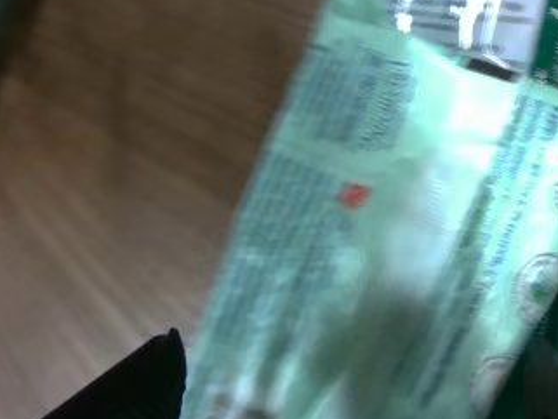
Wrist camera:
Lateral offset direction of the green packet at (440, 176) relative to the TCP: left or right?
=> Right, as far as I can tell.
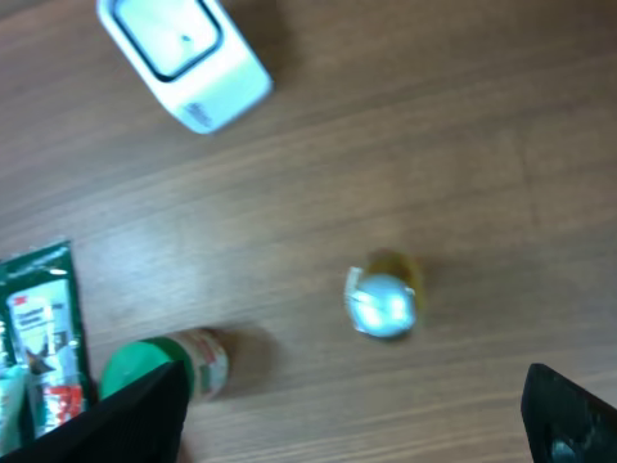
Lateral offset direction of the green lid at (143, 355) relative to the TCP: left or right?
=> Left, as far as I can tell.
